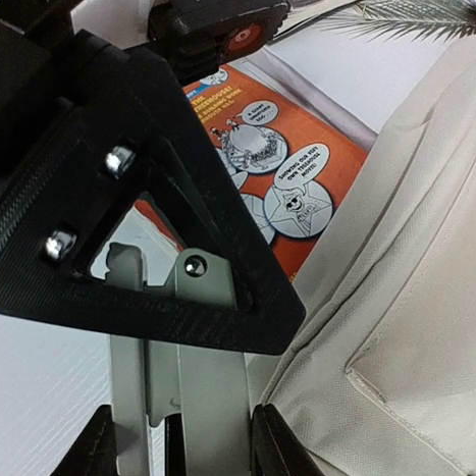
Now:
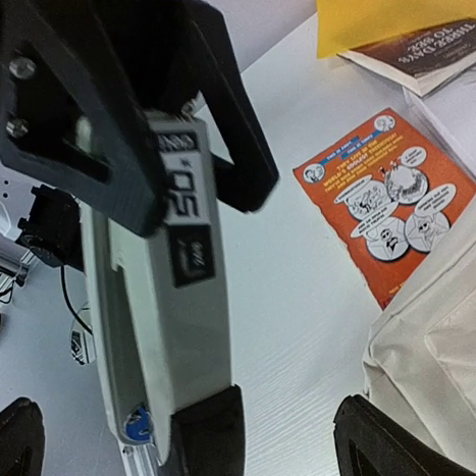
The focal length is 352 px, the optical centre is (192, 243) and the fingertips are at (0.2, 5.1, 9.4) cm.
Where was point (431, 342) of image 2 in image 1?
[357, 376]
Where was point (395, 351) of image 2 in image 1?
[308, 402]
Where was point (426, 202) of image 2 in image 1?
[289, 169]
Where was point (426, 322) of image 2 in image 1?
[344, 351]
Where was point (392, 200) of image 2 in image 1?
[238, 170]
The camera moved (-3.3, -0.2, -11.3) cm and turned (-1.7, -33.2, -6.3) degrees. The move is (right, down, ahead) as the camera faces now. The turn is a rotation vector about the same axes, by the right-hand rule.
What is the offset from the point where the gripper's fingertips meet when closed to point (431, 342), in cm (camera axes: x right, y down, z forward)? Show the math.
Same point in image 1: (357, 376)
Lens distortion: too large to triangulate
Depth by eye ≈ 18.1 cm
Right of the camera ≈ 15.1 cm
Down from the camera ≈ 6.3 cm
From the fingertips = (right, down, depth) - fingertips = (15.1, 6.3, 18.1) - (0.2, 5.1, 9.4) = (14.9, 1.2, 8.7) cm
Is that point where the fingertips would close? no
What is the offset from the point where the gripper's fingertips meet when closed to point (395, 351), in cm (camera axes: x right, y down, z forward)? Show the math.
Same point in image 1: (308, 402)
Lens distortion: too large to triangulate
Depth by eye ≈ 19.7 cm
Right of the camera ≈ 13.3 cm
Down from the camera ≈ 7.1 cm
From the fingertips = (right, down, depth) - fingertips = (13.3, 7.1, 19.7) - (0.2, 5.1, 9.4) = (13.1, 2.0, 10.3) cm
Is that point where the fingertips would close? no
